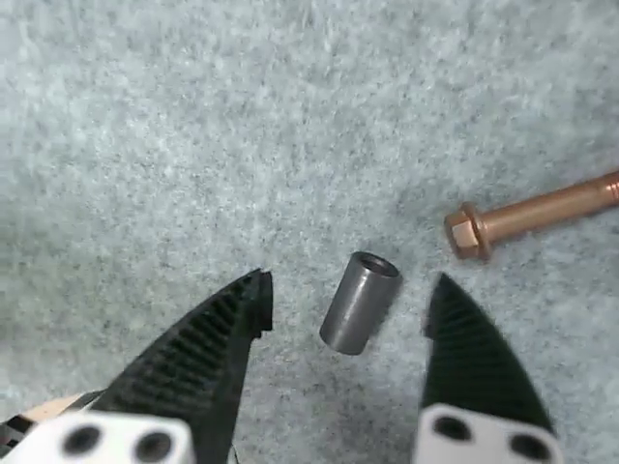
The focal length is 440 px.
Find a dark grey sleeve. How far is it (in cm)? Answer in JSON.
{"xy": [360, 302], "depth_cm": 15.1}
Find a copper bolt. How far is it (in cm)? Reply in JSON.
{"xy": [526, 215], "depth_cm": 13.8}
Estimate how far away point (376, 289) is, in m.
0.15
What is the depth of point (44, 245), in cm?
18.7
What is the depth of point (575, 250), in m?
0.14
